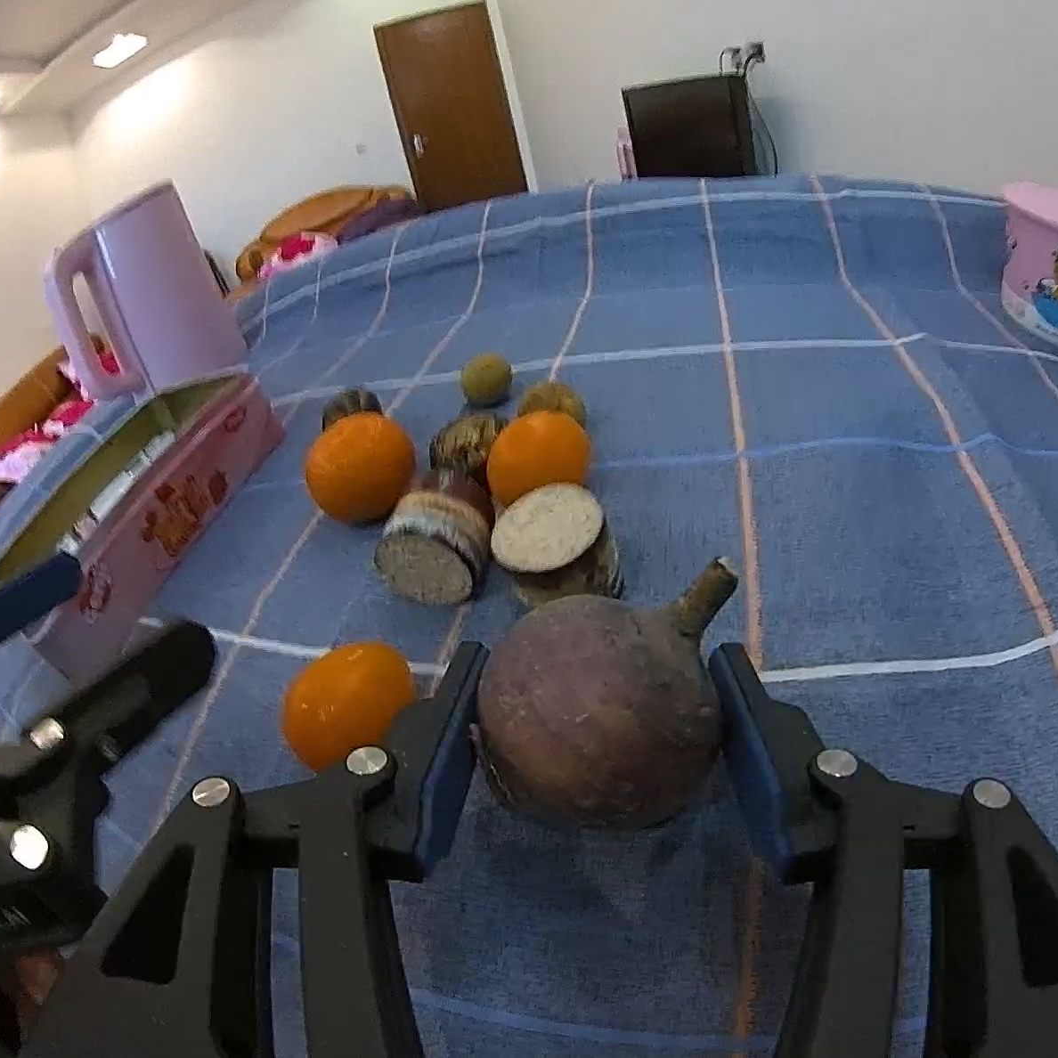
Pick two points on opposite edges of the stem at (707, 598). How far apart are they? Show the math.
Physical span ≈ 1.5 cm
Edges: (675, 630), (734, 572)
Span in the image = √((734 - 675)² + (630 - 572)²) = 83 px
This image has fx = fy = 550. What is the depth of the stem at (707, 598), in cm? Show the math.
Distance from the camera = focal length × physical span / span in the image = 550 × 1.5 / 83 = 9.9 cm
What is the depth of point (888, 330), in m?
0.256
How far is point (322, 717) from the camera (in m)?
0.114
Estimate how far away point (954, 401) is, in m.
0.194
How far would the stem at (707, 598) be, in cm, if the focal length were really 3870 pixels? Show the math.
Distance from the camera = focal length × physical span / span in the image = 3870 × 1.5 / 83 = 69.9 cm
